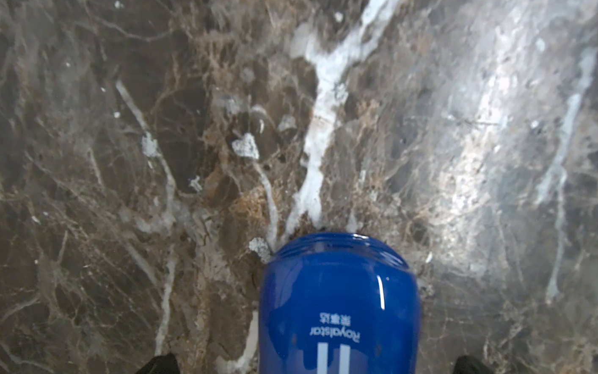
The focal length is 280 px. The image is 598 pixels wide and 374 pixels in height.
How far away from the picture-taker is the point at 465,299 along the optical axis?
107 millimetres

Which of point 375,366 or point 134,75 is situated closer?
point 375,366

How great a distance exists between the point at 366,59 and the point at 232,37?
47 millimetres

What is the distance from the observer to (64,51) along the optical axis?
0.12 metres

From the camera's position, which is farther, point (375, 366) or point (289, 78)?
point (289, 78)

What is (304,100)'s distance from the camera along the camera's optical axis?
10.4 cm

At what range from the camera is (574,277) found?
0.10m

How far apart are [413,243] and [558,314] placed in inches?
2.45

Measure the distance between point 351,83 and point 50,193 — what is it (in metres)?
0.14

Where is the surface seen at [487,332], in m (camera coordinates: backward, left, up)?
(-0.108, -0.077, -0.055)

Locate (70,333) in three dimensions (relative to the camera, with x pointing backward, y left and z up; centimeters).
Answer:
(-14.5, 11.3, -6.9)

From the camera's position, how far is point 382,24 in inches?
3.76

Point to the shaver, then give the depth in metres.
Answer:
(337, 337), 0.084 metres

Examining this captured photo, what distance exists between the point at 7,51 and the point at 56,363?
139mm

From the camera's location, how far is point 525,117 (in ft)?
0.30

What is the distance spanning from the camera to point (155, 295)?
0.13 meters

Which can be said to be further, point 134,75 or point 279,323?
point 134,75

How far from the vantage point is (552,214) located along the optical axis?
0.315ft
